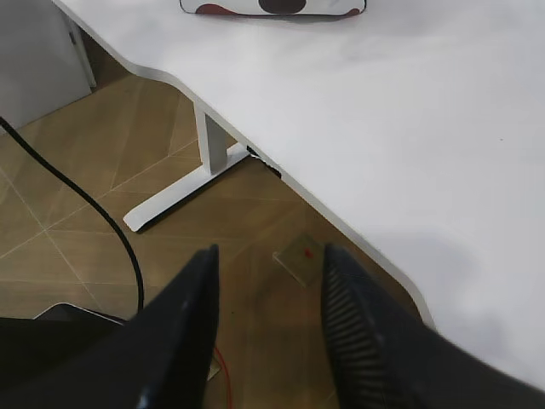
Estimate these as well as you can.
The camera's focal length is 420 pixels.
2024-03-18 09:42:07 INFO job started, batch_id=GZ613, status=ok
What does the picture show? It shows a gripper's view of a table edge and the floor beneath it.
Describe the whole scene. A white table with a curved edge stands over a brown floor marked with diagonal lines, with part of a white and red object with a dark spot on top of it. Two dark gripper fingers reach up from the bottom of the view. A black cable hangs on the left, and a thin red wire shows near the bottom.
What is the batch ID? It is GZ613.
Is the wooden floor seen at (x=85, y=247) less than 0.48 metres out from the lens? No
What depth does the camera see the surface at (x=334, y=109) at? 0.429 metres
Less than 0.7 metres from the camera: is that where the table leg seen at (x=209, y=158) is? No
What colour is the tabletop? The tabletop is white.
